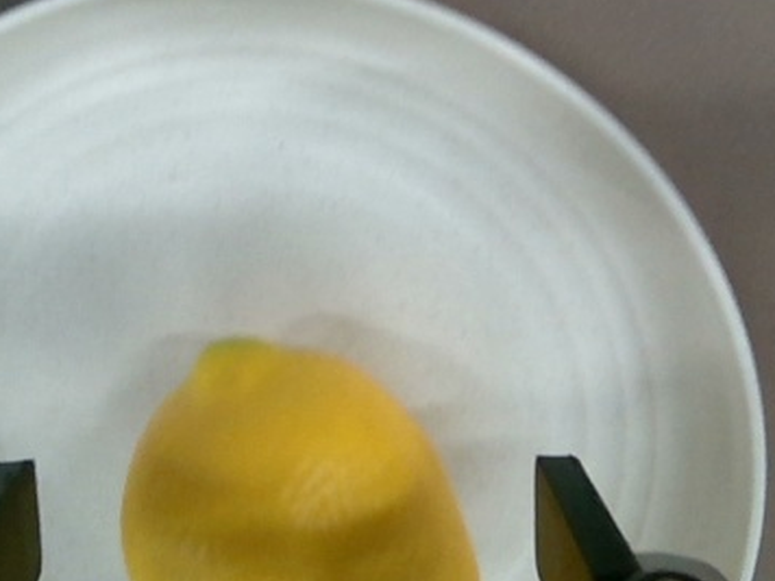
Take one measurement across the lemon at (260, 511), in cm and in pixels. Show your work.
True size ≈ 6.8 cm
Edge pixels: (122, 511), (460, 511)
Size in the image = 460 − 122 = 338 px
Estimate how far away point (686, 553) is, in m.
0.18
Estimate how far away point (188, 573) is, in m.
0.15
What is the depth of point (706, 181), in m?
0.20
